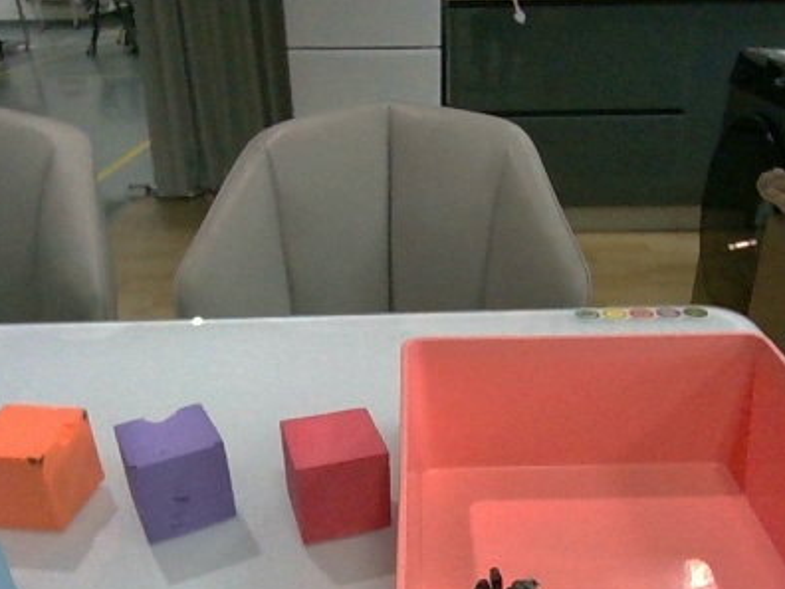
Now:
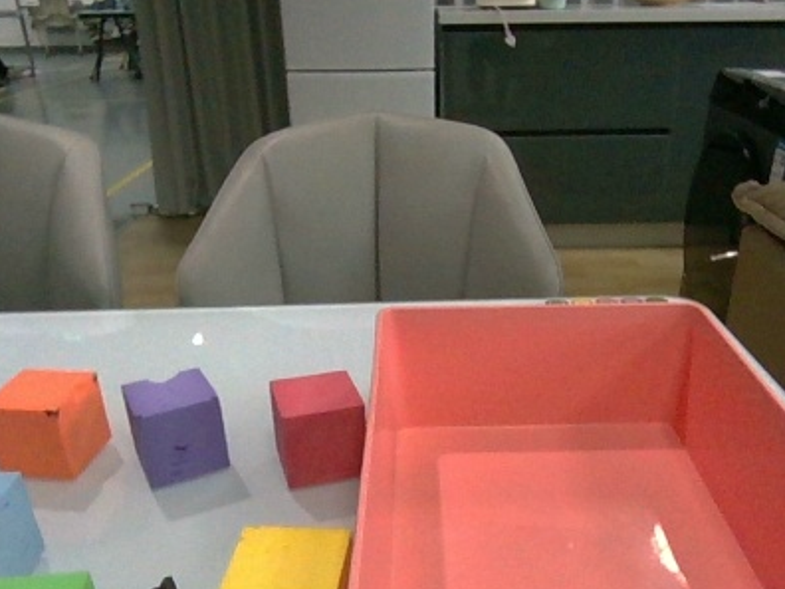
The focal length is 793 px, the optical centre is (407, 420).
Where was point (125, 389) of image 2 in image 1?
[119, 431]
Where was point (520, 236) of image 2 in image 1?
[545, 239]
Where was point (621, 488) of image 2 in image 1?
[676, 545]
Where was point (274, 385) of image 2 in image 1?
[285, 426]
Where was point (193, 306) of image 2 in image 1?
[193, 316]
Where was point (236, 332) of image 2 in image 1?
[241, 348]
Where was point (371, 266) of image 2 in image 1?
[384, 269]
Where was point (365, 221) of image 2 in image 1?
[377, 220]
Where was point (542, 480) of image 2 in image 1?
[586, 534]
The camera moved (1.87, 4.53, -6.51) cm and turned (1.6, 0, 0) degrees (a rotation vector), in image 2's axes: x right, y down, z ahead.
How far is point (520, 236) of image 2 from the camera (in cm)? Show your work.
Same point in image 1: (545, 239)
Lens distortion: small
Without the rotation = (545, 239) rotated by (-1.6, 0, 0) degrees = (544, 262)
Disparity in y = 262 - 236 = 26 px
Pixels from centre = 262 - 420 = -158 px
Depth = (focal length * move down - pixels from centre * move ahead) / disparity = (793 * 4.53 - (-158) * (-6.51)) / 26 = (3592.29 - 1028.58) / 26 = 2563.71 / 26 = 98.6 cm
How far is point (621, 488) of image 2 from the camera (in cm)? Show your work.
Same point in image 1: (676, 545)
Lens distortion: small
Without the rotation = (676, 545) rotated by (-1.6, 0, 0) degrees = (677, 568)
Disparity in y = 568 - 488 = 80 px
Pixels from centre = 568 - 420 = 148 px
Depth = (focal length * move down - pixels from centre * move ahead) / disparity = (793 * 4.53 - 148 * (-6.51)) / 80 = (3592.29 - (-963.48)) / 80 = 4555.77 / 80 = 56.9 cm
